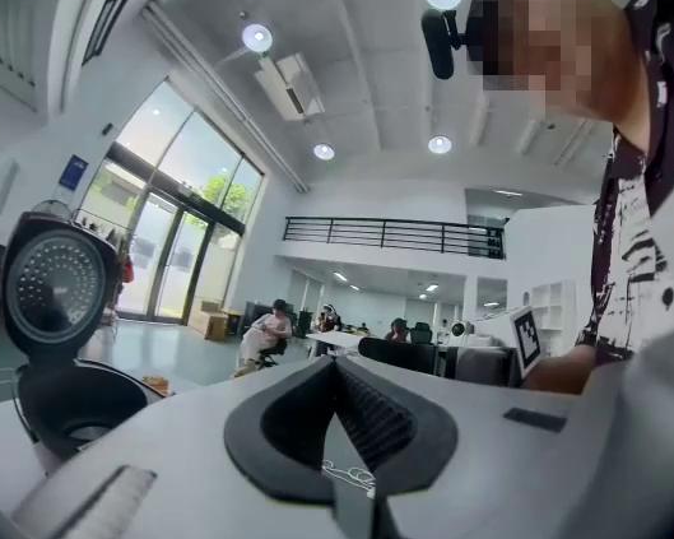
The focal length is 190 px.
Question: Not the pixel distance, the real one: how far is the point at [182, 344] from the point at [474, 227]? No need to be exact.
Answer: 22 feet

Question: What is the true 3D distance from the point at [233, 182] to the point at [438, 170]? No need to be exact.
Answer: 19 feet

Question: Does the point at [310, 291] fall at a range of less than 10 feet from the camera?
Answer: No

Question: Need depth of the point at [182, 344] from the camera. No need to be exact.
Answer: 9 feet

